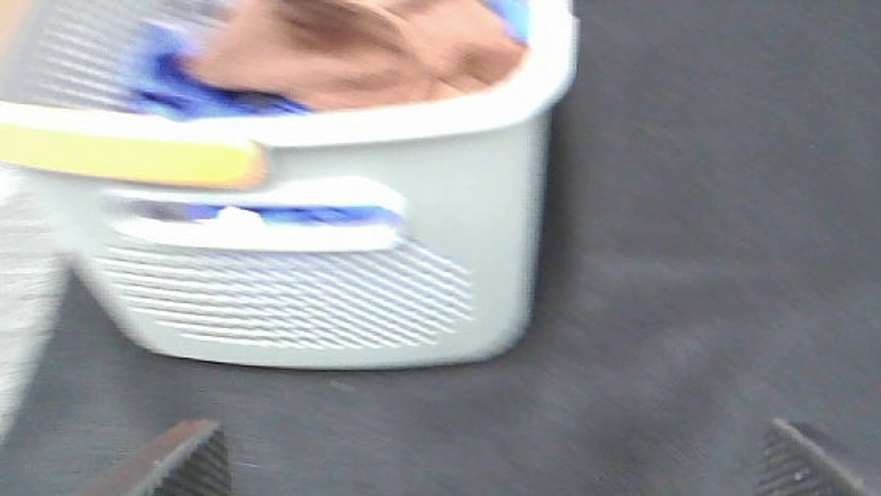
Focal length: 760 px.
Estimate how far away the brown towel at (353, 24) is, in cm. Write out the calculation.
True size ≈ 19.1 cm
Edge pixels: (213, 24), (502, 24)
Size in the image = 502 - 213 = 289 px
Depth = focal length · true size / size in the image = 760 · 19.1 / 289 = 50.2 cm
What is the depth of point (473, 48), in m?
0.503
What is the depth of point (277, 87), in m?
0.480
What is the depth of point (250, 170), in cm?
28.6
